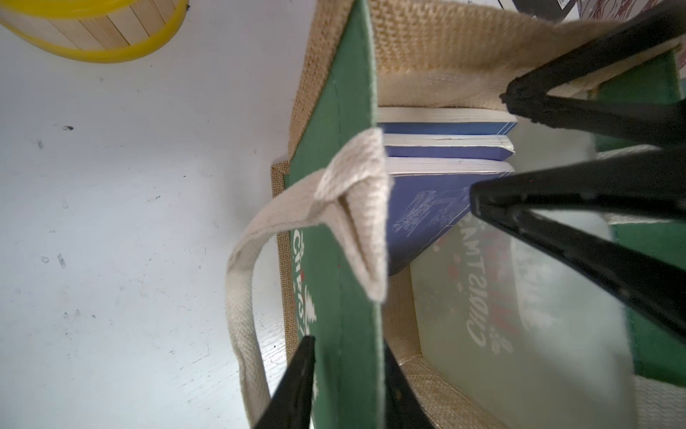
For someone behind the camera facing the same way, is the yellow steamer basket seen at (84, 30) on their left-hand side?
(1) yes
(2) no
(1)
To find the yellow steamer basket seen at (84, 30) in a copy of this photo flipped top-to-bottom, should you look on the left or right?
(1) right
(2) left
(2)
